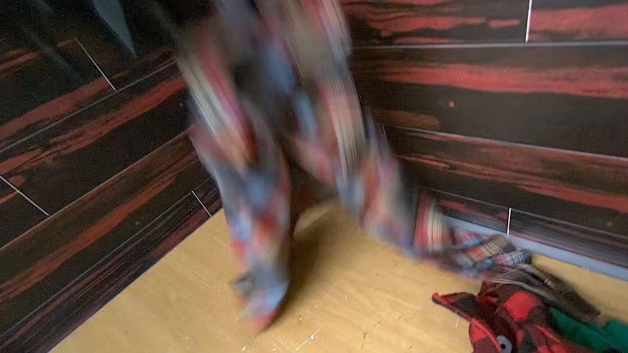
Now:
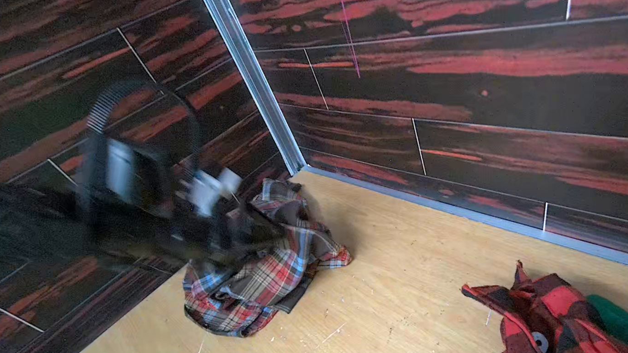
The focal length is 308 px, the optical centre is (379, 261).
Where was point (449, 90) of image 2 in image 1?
[418, 99]
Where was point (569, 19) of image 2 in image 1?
[527, 42]
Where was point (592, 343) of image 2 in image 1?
[549, 347]
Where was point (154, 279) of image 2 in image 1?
[110, 287]
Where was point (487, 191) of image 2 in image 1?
[454, 197]
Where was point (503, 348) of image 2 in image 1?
[471, 350]
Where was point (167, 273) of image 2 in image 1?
[125, 281]
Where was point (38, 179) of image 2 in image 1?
out of view
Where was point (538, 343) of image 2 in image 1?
[503, 346]
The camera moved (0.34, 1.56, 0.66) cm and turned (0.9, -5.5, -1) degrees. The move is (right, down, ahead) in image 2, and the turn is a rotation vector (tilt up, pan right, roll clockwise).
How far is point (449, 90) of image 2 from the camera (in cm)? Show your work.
Same point in image 1: (418, 99)
Lens distortion: small, but non-square pixels can throw off triangulation
Depth by eye ≈ 44.3 cm
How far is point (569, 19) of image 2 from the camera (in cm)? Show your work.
Same point in image 1: (527, 42)
Lens distortion: small, but non-square pixels can throw off triangulation
Depth by eye ≈ 30.9 cm
